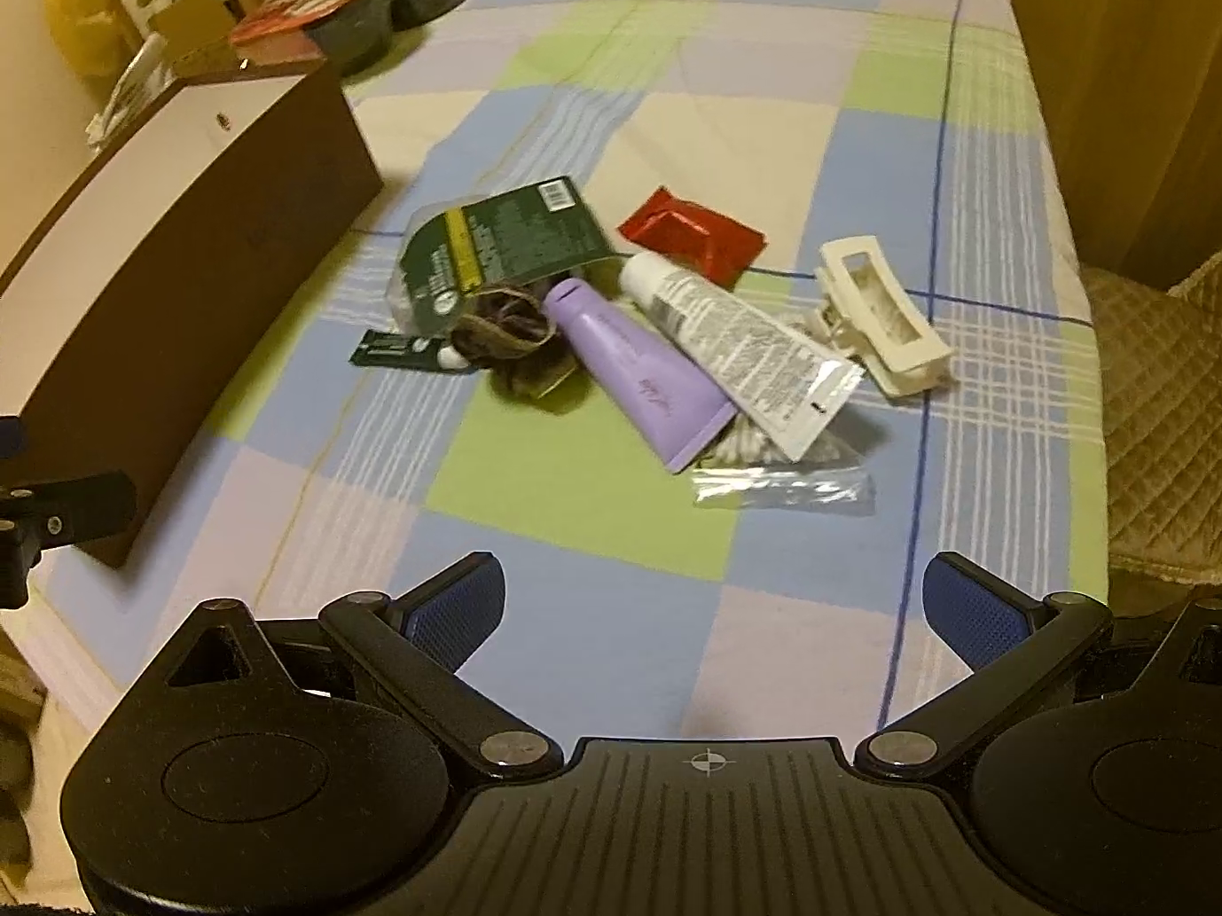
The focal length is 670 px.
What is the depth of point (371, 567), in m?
0.28
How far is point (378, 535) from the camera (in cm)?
29.2
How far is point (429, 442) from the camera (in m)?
0.32
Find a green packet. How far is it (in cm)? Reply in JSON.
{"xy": [539, 230], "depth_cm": 34.7}
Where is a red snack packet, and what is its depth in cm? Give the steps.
Pixel: (692, 234)
Edges: (638, 208), (749, 263)
Span in the image = sqrt((749 - 638)^2 + (263 - 208)^2) = 124 px
True span: about 6.8 cm
Distance from the camera = focal length * true span / span in the image = 670 * 6.8 / 124 = 36.7 cm
